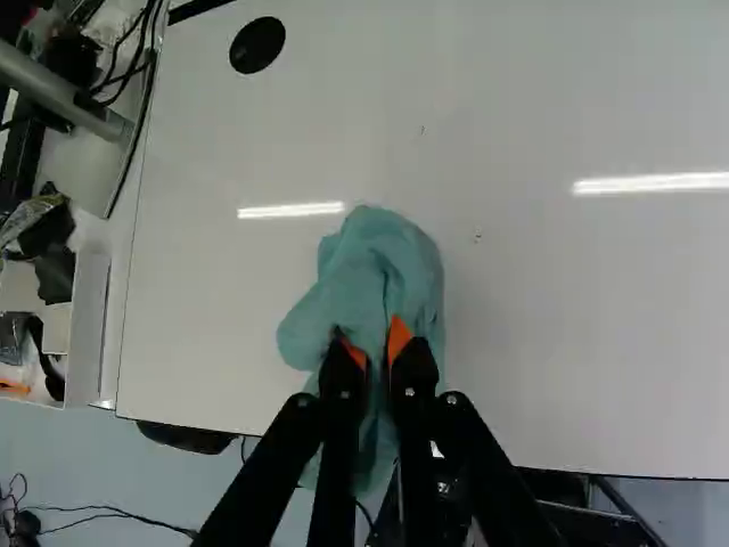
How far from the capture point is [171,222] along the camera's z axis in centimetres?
37.0

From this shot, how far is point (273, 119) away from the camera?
347 millimetres

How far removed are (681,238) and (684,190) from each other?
0.04 metres

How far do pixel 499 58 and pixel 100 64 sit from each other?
0.74 m

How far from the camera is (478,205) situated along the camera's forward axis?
0.27m

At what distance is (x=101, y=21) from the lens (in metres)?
0.54

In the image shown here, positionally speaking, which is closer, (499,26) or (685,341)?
(685,341)

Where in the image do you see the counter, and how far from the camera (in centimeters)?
(546, 307), 24.1 centimeters

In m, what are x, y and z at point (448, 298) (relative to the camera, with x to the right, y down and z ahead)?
(0.072, 0.015, 0.264)

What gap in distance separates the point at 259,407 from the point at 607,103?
1.526 ft

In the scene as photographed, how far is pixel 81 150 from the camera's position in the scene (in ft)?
1.69

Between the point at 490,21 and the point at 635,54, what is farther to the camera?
the point at 490,21

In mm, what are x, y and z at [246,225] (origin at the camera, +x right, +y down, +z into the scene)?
(-158, -72, 337)

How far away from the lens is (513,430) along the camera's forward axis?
0.771 feet

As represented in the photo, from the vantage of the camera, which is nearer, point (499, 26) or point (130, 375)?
point (499, 26)

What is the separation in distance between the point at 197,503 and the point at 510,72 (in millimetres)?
1817

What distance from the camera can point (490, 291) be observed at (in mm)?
255

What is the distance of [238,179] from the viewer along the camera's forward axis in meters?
0.35
